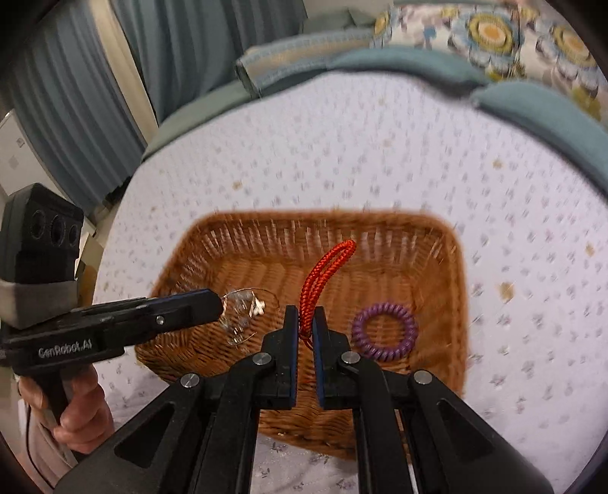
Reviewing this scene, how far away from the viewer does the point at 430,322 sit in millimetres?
158

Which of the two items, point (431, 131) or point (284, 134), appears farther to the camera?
point (284, 134)

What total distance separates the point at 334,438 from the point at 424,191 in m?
0.30

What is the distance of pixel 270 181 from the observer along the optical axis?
38.3 cm

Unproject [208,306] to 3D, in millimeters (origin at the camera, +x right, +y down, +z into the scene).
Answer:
(-56, 32, 130)

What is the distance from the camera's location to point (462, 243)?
219mm

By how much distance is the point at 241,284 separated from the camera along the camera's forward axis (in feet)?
0.85

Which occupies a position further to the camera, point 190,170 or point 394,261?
point 190,170

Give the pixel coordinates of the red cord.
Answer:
(327, 272)

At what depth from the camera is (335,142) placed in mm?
412

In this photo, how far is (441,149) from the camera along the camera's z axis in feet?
1.11

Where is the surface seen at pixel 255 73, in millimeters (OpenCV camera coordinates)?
(-201, -763, 767)

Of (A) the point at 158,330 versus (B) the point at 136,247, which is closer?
(A) the point at 158,330

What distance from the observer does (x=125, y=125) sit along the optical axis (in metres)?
1.36

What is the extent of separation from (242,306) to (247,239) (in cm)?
7.9

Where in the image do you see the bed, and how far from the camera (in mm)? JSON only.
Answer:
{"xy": [342, 152], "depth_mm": 383}

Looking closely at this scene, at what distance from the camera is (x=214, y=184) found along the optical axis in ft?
1.44

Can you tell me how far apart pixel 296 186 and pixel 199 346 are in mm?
265

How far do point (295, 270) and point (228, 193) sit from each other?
232 millimetres
